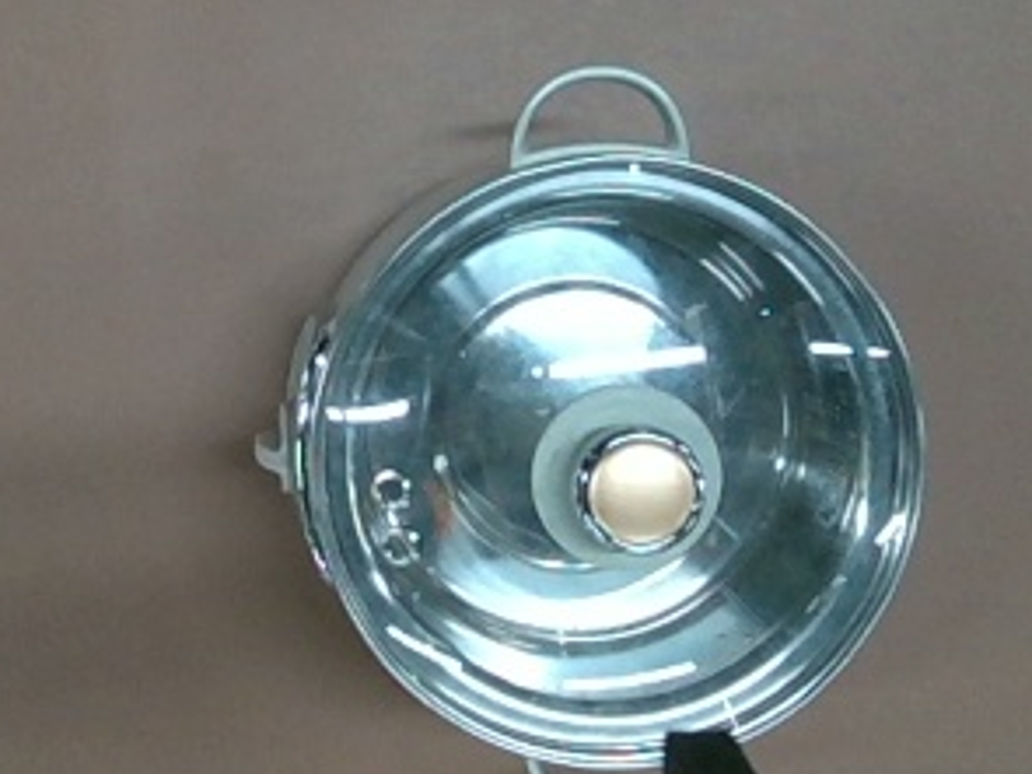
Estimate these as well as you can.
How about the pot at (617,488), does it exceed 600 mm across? Nope
